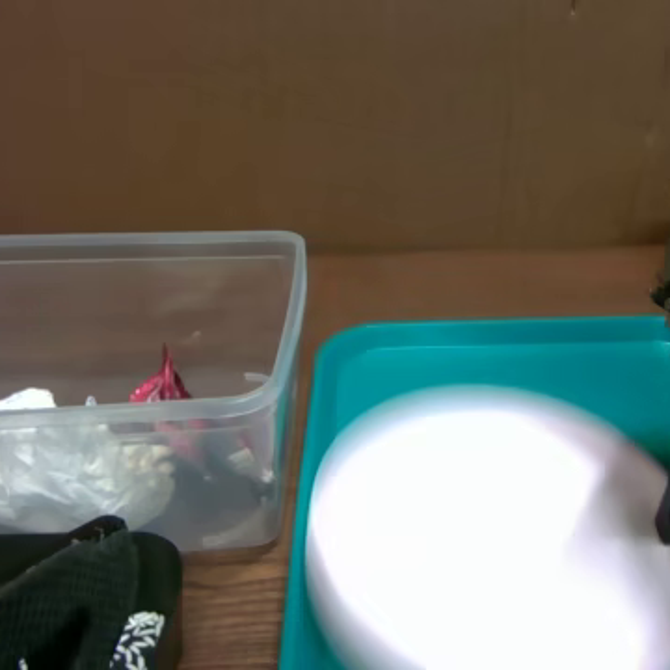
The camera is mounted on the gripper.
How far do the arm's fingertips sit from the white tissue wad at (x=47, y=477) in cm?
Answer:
The gap is 21.5 cm.
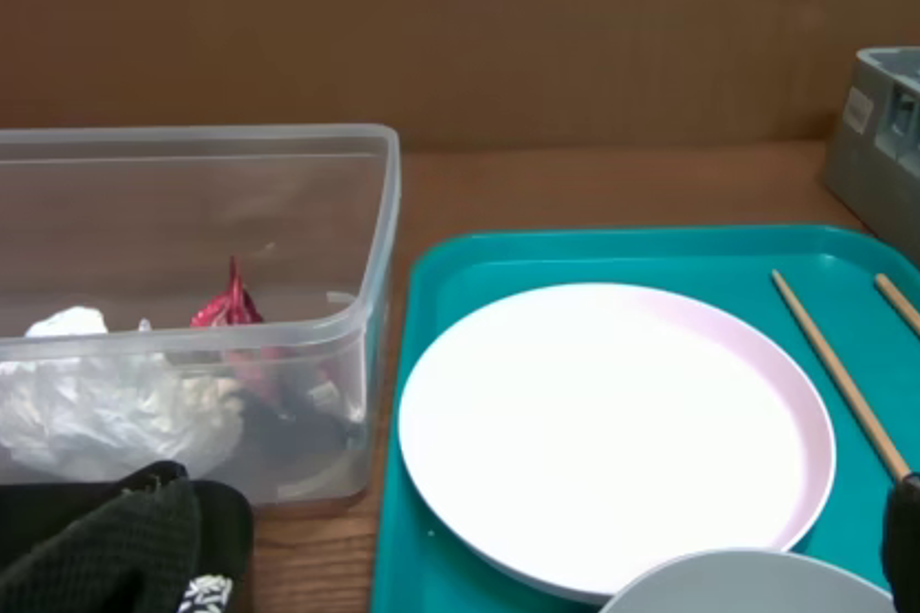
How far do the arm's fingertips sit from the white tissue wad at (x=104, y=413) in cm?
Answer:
The gap is 21.3 cm.
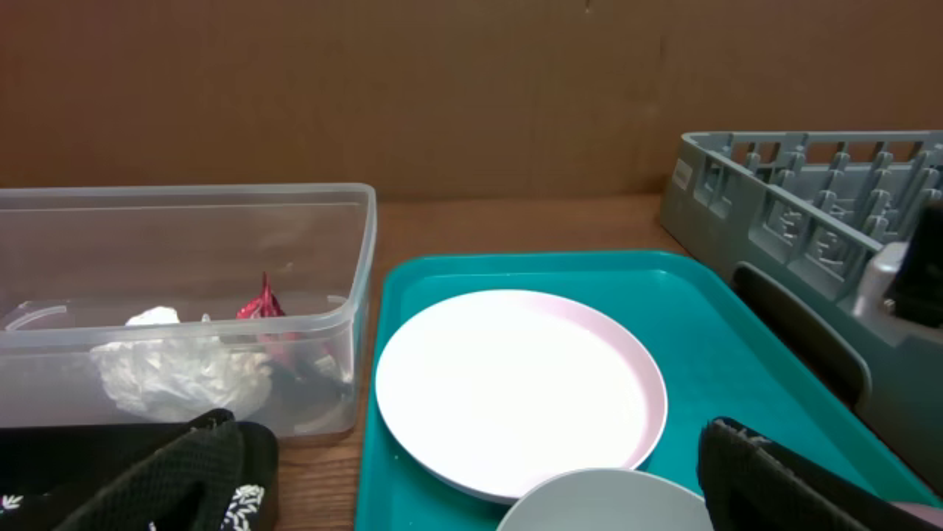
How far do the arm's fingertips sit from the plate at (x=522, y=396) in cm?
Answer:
The gap is 23.0 cm.
